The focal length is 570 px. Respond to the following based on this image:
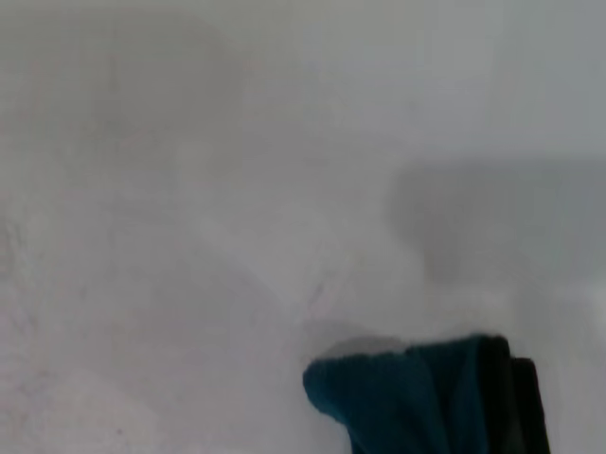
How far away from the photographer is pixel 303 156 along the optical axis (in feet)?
0.770

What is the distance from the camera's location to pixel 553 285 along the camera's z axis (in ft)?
0.744

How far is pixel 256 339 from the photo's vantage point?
224 millimetres

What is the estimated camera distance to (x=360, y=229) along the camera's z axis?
0.754 ft

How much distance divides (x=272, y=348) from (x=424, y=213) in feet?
0.266

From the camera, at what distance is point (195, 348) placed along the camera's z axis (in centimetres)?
22.3

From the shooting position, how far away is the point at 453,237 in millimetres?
229

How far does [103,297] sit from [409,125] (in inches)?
5.53

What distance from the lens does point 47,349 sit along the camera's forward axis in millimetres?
222

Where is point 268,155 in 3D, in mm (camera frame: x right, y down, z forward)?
(-17, -30, 235)

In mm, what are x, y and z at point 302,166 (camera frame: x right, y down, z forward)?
(-3, -25, 234)

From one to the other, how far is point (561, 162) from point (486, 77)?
46 millimetres

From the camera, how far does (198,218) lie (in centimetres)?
23.1

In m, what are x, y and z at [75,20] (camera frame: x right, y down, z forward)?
(-0.099, -0.088, 0.245)

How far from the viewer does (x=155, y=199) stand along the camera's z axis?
0.762 ft

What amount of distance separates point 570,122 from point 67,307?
0.705 ft

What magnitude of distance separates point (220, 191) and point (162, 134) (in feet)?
0.111

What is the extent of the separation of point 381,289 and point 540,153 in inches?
3.36
